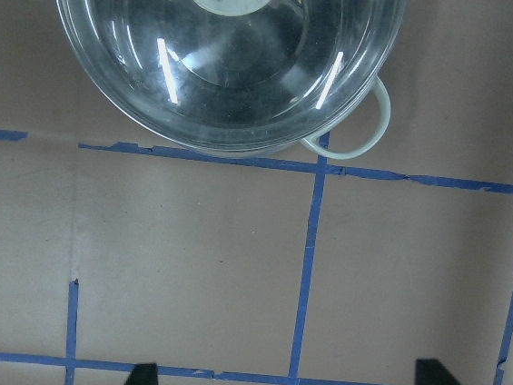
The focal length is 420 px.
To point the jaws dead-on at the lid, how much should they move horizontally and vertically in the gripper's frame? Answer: left by 25 mm, then up by 163 mm
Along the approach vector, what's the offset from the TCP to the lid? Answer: 254 mm
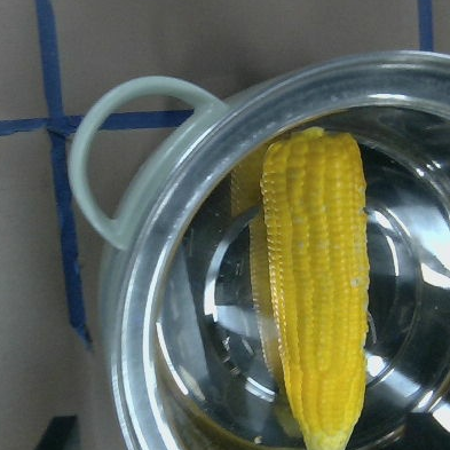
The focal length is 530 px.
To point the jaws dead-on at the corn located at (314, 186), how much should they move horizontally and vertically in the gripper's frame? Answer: right by 39 mm, then up by 71 mm
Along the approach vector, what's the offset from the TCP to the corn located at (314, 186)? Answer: 86 mm
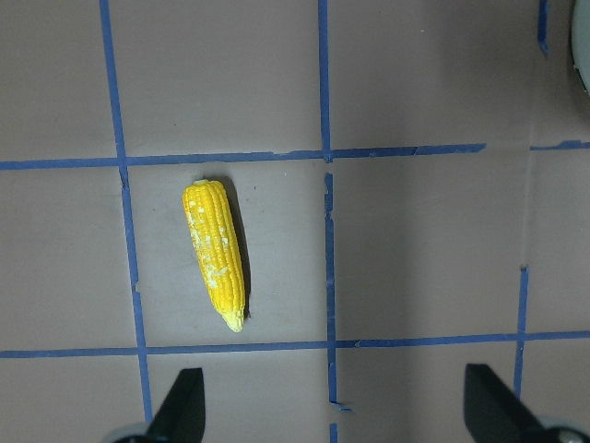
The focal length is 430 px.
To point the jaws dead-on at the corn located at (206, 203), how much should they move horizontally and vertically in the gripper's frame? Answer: left by 113 mm, then up by 44 mm
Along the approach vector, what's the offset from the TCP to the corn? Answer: 305 mm
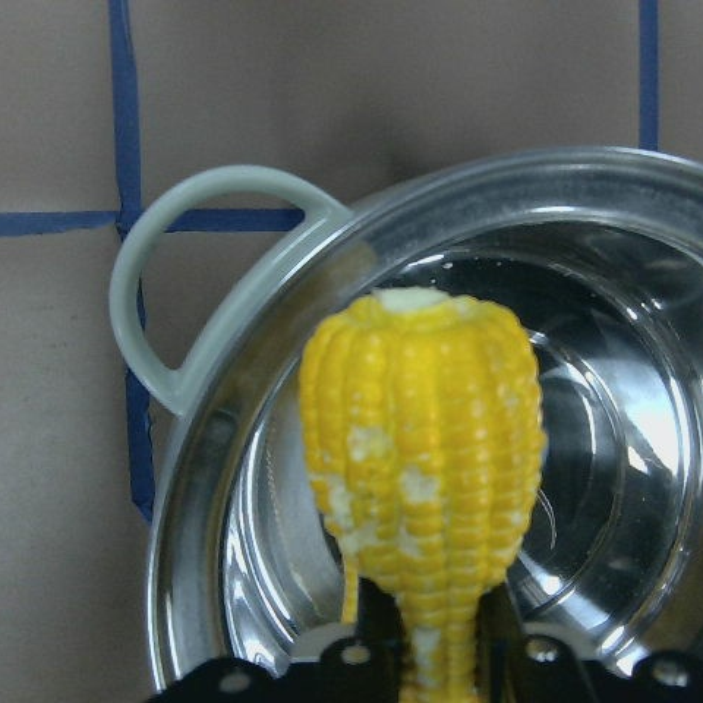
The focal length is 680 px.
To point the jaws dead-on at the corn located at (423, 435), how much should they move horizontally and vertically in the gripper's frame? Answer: left by 3 mm, then up by 45 mm
